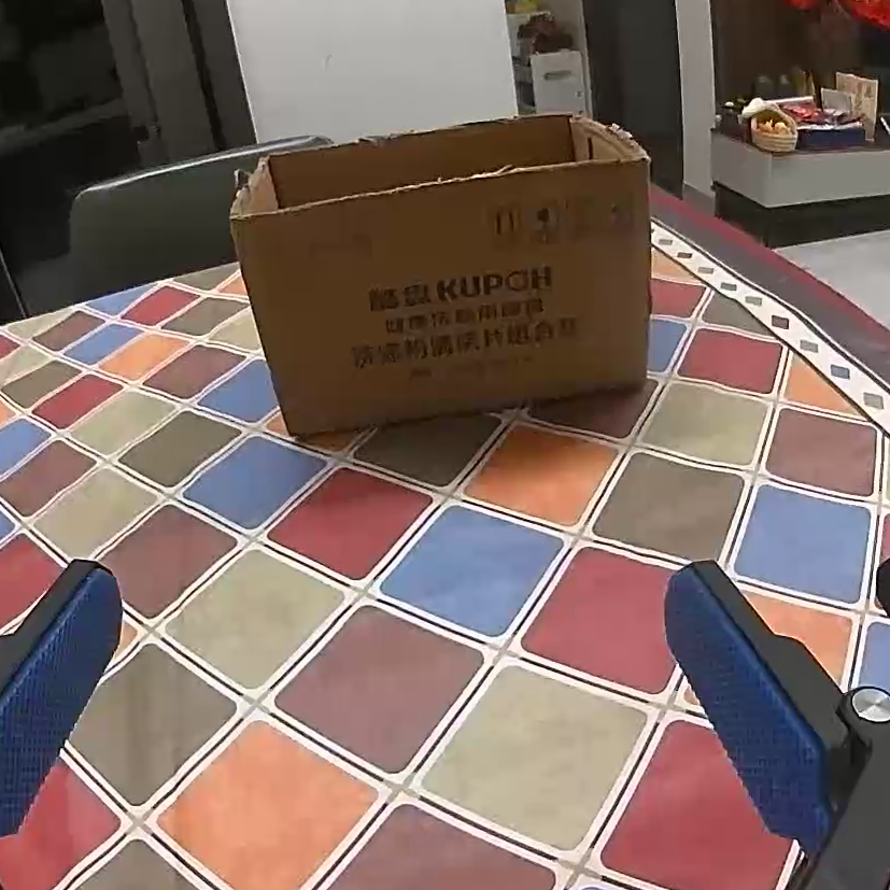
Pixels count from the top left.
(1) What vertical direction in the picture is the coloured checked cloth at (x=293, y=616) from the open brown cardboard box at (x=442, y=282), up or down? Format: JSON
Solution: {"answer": "down"}
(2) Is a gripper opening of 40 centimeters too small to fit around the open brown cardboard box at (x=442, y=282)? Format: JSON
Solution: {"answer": false}
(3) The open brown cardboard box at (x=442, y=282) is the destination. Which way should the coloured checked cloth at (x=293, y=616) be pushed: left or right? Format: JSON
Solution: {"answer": "right"}
